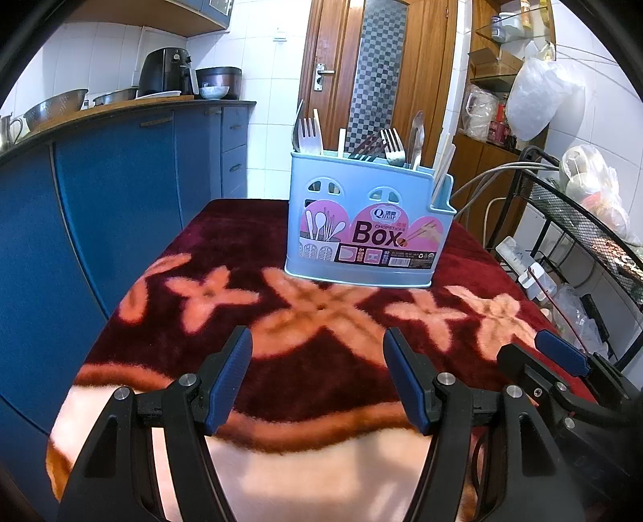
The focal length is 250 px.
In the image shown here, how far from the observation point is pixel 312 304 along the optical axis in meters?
0.250

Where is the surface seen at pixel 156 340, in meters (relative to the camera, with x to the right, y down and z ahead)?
(-0.143, 0.063, 0.175)

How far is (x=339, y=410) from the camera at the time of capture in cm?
15.8

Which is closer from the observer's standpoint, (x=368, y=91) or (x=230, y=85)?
(x=230, y=85)

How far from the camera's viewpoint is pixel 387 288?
286 millimetres

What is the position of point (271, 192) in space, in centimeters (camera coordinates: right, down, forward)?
(-32.9, -50.3, 156.3)

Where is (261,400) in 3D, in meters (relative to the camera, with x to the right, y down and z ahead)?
(-0.043, 0.095, 0.157)

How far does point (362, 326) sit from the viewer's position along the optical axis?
227mm

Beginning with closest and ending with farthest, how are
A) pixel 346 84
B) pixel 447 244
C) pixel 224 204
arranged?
pixel 447 244 < pixel 224 204 < pixel 346 84

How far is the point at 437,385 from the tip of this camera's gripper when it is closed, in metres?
0.071

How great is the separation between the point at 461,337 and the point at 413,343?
0.202 feet

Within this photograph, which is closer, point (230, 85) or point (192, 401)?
point (192, 401)

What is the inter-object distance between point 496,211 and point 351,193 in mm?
836

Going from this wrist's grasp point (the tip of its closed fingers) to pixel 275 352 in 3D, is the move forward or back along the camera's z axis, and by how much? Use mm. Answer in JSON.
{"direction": "forward", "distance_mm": 63}

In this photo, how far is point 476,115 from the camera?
0.911m

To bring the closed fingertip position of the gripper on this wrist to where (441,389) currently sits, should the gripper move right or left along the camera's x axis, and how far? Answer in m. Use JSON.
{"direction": "right", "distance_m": 0.041}

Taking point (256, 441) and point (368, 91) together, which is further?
point (368, 91)

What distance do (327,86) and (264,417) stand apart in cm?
152.1

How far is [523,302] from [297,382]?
357mm

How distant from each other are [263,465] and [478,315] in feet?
0.907

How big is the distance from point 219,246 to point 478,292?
0.376 meters

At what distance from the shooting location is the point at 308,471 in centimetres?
11.8

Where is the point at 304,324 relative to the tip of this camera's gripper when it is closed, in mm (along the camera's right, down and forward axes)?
(-15, 17, 93)

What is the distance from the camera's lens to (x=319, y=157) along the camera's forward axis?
0.216m

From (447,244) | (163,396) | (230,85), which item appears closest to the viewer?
(163,396)

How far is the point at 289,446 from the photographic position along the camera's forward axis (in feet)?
0.431

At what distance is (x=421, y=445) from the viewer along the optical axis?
13.4 centimetres
